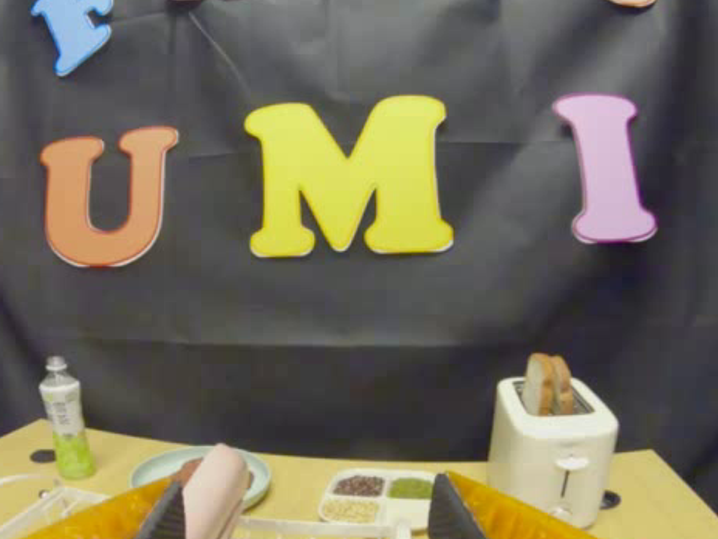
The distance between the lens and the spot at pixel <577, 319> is 80 cm.
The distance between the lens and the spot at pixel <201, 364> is 85 cm.
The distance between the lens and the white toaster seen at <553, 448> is 48 cm.
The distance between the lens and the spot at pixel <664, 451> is 77 cm.
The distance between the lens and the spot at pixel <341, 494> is 60 cm.
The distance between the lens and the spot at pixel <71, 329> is 86 cm.
